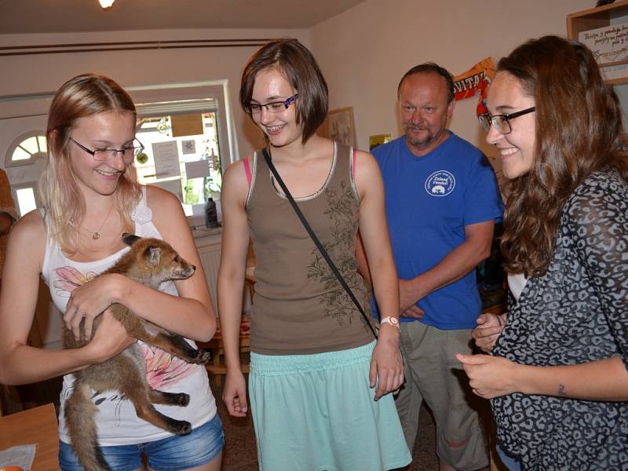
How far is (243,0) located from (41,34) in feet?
6.51

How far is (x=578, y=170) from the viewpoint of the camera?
1.11 meters

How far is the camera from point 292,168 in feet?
5.30

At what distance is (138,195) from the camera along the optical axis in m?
1.40

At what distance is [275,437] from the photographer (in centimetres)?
161

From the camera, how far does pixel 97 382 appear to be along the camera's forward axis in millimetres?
1308

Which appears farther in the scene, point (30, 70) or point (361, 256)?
point (30, 70)

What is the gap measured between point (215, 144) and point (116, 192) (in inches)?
191

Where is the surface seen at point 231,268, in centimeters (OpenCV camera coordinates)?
(-28, 11, 172)

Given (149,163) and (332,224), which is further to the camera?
(149,163)

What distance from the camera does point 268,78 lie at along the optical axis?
153cm

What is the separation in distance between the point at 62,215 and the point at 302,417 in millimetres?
931

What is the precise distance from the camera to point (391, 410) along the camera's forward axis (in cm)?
162

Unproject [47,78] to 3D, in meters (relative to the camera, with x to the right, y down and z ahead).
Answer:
(-2.59, -1.53, 4.92)

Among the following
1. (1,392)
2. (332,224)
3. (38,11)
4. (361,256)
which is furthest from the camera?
(38,11)

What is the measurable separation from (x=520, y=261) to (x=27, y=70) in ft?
16.8

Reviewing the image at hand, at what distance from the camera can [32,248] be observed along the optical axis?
1.29 m

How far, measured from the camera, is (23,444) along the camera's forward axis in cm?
160

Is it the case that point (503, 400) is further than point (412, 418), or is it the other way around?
point (412, 418)

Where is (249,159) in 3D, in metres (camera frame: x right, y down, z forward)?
(-0.21, -0.25, 1.67)

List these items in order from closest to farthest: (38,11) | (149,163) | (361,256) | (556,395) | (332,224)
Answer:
(556,395) < (332,224) < (361,256) < (38,11) < (149,163)

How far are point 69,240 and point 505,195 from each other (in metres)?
1.20

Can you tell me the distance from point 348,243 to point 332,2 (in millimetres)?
4156
